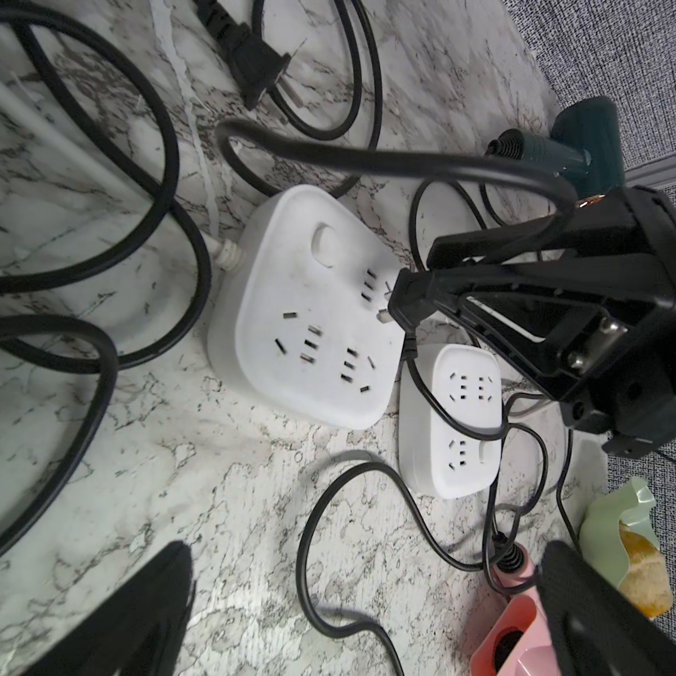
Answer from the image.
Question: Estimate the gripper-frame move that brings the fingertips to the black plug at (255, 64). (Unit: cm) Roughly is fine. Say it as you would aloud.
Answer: five centimetres left, then twelve centimetres up, then fourteen centimetres forward

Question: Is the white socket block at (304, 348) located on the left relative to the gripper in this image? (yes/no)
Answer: yes

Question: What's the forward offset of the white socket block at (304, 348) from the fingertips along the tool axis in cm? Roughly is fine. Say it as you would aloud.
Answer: eight centimetres

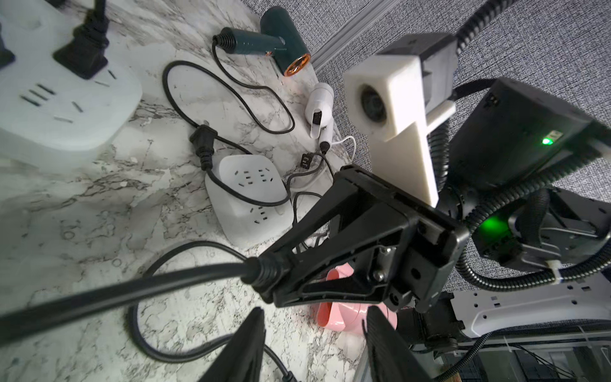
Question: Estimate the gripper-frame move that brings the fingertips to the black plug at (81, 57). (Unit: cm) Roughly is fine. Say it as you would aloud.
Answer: fifteen centimetres left, then ten centimetres up, then ten centimetres forward

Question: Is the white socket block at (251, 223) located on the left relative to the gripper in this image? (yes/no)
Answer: yes

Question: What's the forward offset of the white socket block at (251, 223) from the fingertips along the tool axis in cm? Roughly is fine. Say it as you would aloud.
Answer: twelve centimetres

